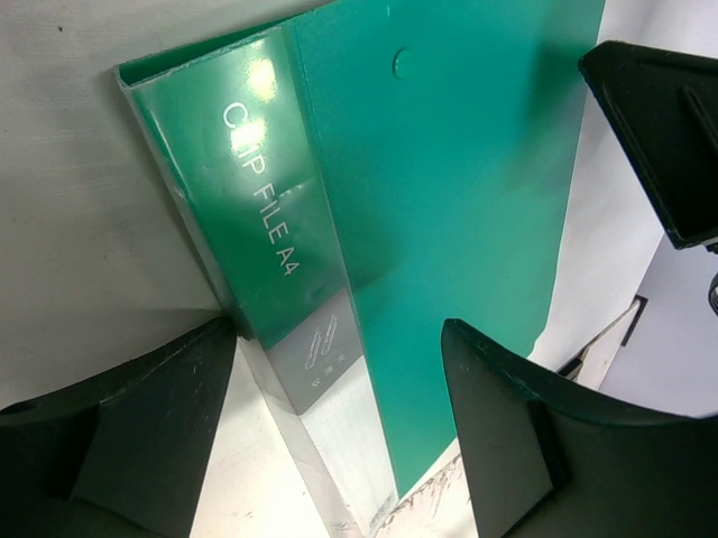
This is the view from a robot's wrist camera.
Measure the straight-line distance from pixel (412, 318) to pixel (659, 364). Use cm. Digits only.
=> 64.8
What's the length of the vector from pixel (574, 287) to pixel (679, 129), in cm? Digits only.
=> 25.7
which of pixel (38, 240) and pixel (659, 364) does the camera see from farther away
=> pixel (659, 364)
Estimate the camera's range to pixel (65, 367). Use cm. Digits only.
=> 11.8
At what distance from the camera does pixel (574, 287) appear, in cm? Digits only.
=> 39.5
